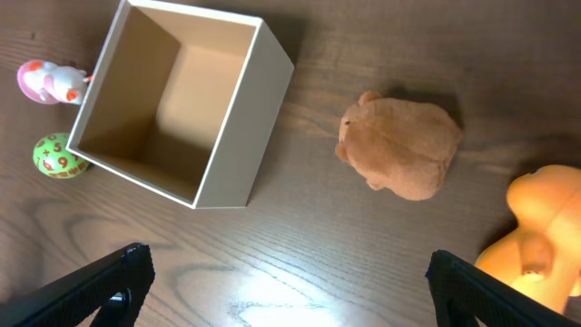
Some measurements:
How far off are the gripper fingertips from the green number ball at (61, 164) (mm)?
Straight-line range from the fingertips to the green number ball at (61, 164): 430 millimetres.

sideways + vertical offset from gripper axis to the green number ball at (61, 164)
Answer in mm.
The in-plane displacement from the gripper axis to the green number ball at (61, 164) amounts to 309 millimetres to the left and 96 millimetres down.

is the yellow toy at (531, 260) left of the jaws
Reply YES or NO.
NO

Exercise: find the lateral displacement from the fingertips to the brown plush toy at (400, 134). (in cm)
The side offset from the fingertips to the brown plush toy at (400, 134) works out to 9.3 centimetres to the right.

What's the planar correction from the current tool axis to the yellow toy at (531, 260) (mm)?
To line the gripper up with the yellow toy at (531, 260) in its own frame, it should move 177 millimetres to the right and 82 millimetres down.

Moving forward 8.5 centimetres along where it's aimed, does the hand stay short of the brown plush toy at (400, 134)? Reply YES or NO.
YES

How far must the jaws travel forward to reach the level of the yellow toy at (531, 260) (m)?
Measured along the approach axis, the fingertips are short of the yellow toy at (531, 260) by 0.093 metres.

